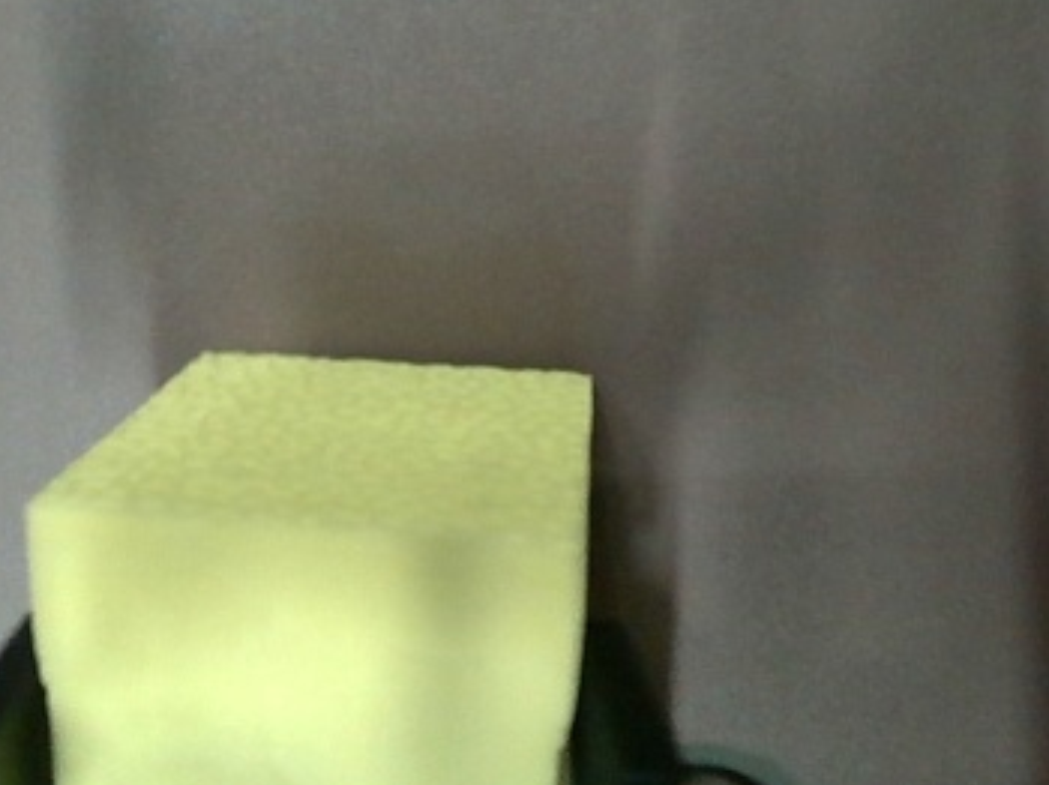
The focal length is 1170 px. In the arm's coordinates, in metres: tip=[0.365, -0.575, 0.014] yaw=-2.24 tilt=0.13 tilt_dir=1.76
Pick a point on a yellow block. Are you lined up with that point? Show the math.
Yellow block: at (307, 582)
Spot straight below the gripper: (326, 706)
Offset right in the picture ≈ 0.004 m
Offset up in the picture ≈ 0.037 m
Picture right, in the arm's axes = (cos(yaw), sin(yaw)) = (cos(-2.24), sin(-2.24)) = (-0.620, -0.784)
Picture up, in the arm's axes = (-sin(yaw), cos(yaw)) = (0.784, -0.620)
Move = offset right × picture right + offset up × picture up = 0.004 × (-0.620, -0.784) + 0.037 × (0.784, -0.620) = (0.027, -0.026) m
New position = tip + move = (0.365, -0.575) + (0.027, -0.026) = (0.392, -0.601) m
Distance to move = √(0.027² + (-0.026)²) = 0.037 m
Lined up (within 0.02 m)? 0.037 ≥ 0.02, so no
